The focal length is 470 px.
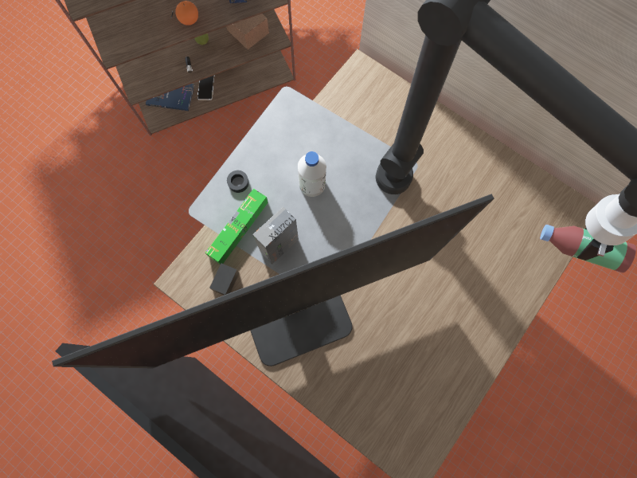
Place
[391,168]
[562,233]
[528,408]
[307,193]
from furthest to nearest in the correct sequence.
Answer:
[528,408] → [307,193] → [391,168] → [562,233]

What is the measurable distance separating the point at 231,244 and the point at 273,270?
0.116 m

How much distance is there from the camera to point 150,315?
6.593 ft

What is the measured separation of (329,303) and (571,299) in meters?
1.436

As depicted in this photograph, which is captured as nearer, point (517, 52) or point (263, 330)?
point (517, 52)

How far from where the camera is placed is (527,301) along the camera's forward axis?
1.098m

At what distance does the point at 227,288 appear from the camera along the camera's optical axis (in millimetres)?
1061

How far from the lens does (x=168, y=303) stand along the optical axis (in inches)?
79.67

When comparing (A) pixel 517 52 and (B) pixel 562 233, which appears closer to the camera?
(A) pixel 517 52

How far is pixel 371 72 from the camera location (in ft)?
4.126

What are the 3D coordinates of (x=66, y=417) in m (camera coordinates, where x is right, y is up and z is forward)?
(-1.009, -0.716, 1.898)

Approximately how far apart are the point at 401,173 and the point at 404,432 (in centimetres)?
56.0

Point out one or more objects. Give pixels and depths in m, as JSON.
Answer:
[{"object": "monitor", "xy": [282, 302], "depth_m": 0.796}, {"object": "box", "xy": [277, 235], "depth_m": 0.970}, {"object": "block", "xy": [224, 280], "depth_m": 1.067}]

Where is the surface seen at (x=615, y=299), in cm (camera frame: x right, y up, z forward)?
(128.1, -26.2, 204.2)

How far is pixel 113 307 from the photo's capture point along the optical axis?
2.017 m

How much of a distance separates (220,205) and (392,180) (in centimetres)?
41.8

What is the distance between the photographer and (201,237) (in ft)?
3.719

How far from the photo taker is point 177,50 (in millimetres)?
2060
